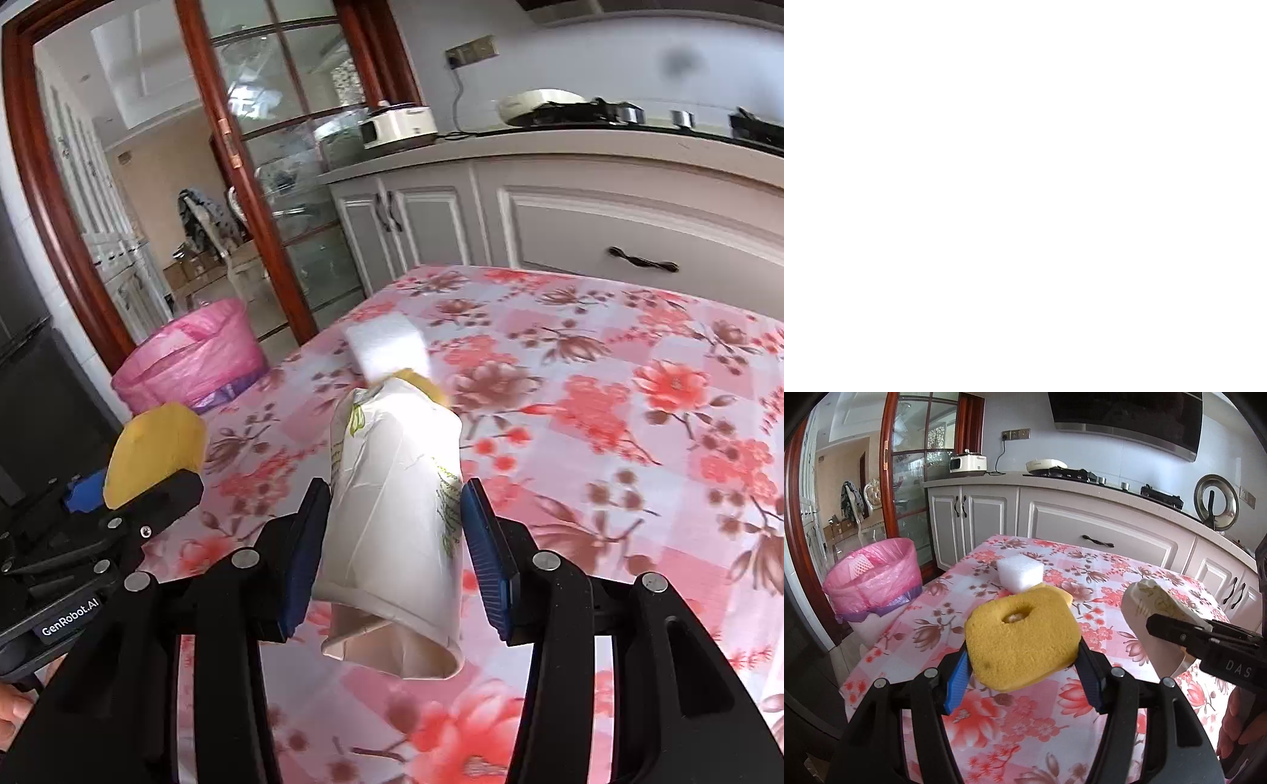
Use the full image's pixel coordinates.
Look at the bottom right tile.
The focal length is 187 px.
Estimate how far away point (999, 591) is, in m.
0.344
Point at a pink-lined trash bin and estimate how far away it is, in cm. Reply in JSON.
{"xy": [874, 579], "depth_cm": 23.0}
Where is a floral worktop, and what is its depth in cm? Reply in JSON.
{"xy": [1116, 585], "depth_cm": 38.8}
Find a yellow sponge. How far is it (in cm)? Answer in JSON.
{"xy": [1022, 642], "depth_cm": 9.6}
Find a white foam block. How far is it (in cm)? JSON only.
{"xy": [1021, 572], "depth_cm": 30.8}
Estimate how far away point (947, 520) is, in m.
1.055
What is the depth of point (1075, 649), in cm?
9.8
